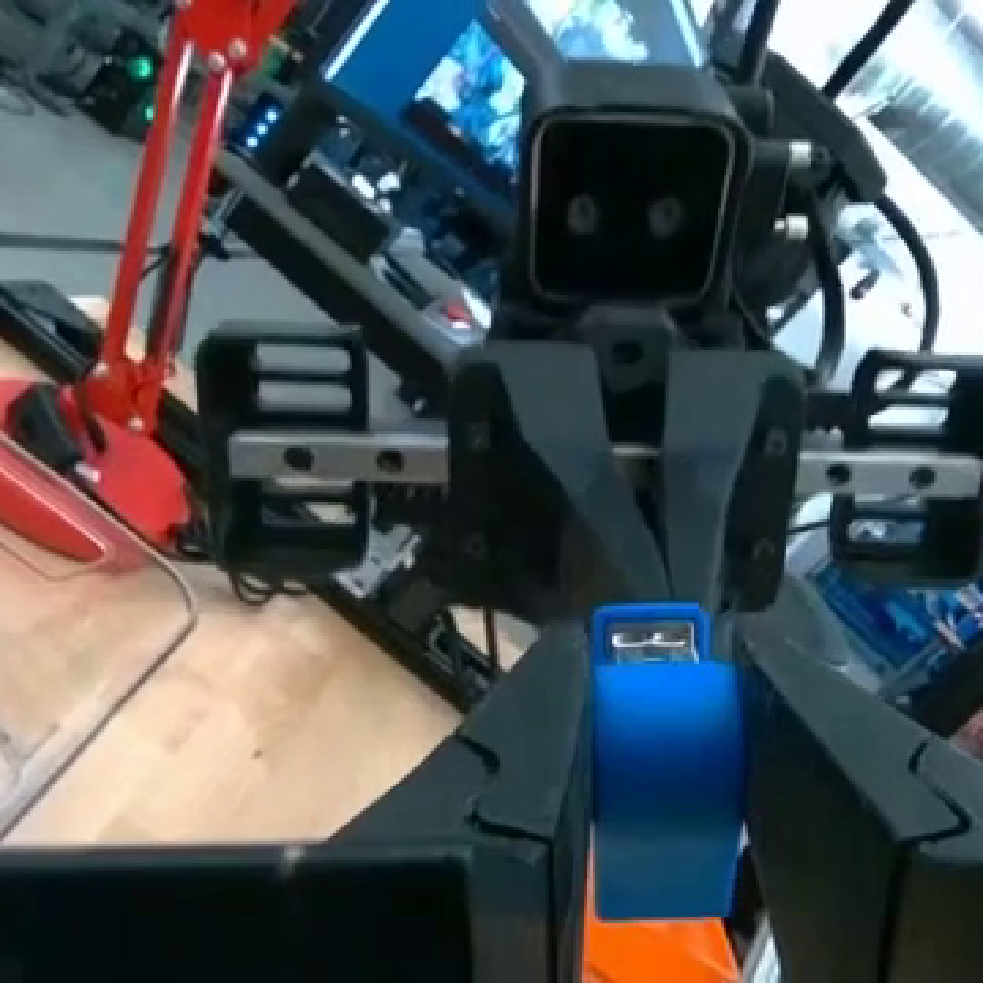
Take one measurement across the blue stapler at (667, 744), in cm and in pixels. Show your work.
Actual size ~ 3.8 cm
Endpoints: (667, 602), (667, 921)
Size in pixels = 921 - 602 = 319 px
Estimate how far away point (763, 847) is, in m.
0.088
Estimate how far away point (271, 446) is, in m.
0.193
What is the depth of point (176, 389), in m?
0.740
